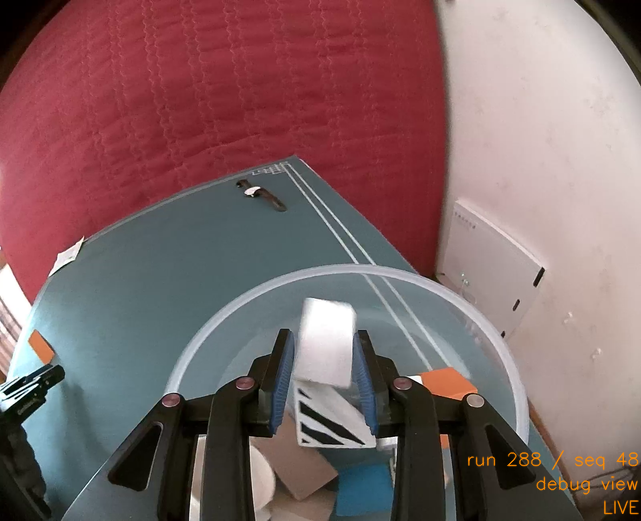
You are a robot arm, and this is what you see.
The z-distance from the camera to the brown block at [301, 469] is 9.6 cm.
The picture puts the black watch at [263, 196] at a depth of 39.9 cm.
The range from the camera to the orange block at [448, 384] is 12.2 cm.
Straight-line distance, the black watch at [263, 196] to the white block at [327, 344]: 34.2 cm.
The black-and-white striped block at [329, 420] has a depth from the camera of 10.4 cm.
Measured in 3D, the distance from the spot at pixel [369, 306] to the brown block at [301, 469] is 13.8 cm.
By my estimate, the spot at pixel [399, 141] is 61.8 cm from the camera.
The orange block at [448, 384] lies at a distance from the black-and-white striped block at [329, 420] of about 7.4 cm.
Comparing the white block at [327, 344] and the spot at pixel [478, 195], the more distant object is the spot at pixel [478, 195].
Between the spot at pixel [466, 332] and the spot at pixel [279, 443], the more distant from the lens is the spot at pixel [466, 332].
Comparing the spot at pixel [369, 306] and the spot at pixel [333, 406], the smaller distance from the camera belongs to the spot at pixel [333, 406].
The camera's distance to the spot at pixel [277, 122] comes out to 50.6 cm.
